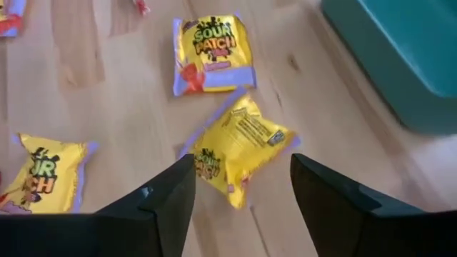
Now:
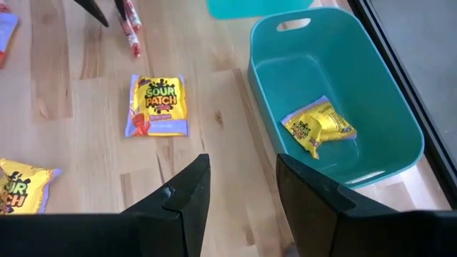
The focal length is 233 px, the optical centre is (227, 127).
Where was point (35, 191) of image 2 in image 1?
[66, 172]
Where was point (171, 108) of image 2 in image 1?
[230, 52]
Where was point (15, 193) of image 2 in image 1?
[41, 175]
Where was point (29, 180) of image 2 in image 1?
[58, 158]
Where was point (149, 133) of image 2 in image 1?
[205, 87]
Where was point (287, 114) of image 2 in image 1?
hidden
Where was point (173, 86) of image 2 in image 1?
[228, 24]
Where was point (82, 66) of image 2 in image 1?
[111, 21]
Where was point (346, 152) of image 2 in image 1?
out of view
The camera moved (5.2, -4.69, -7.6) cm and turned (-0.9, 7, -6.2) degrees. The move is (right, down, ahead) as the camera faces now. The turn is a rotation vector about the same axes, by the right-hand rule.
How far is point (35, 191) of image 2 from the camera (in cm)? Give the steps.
Same point in image 1: (66, 172)
Lens distortion: small
Corrected for the turn = (66, 172) rotated by (0.9, -7, 6.2) degrees = (16, 152)
Shift in y = 152 - 191 = -39 px
Pixels from centre = 152 - 127 = 25 px
Depth = (focal length · move down - pixels from centre · move ahead) / shift = (233 · (-4.69) - 25 · (-7.6)) / (-39) = (-1092.77 - (-190)) / (-39) = -902.77 / (-39) = 23.1 cm
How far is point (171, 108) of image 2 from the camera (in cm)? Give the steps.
Same point in image 1: (230, 52)
Lens distortion: small
Corrected for the turn = (230, 52) rotated by (0.9, -7, 6.2) degrees = (210, 47)
Shift in y = 47 - 108 = -61 px
Pixels from centre = 47 - 127 = -80 px
Depth = (focal length · move down - pixels from centre · move ahead) / shift = (233 · (-4.69) - (-80) · (-7.6)) / (-61) = (-1092.77 - 608) / (-61) = -1700.77 / (-61) = 27.9 cm
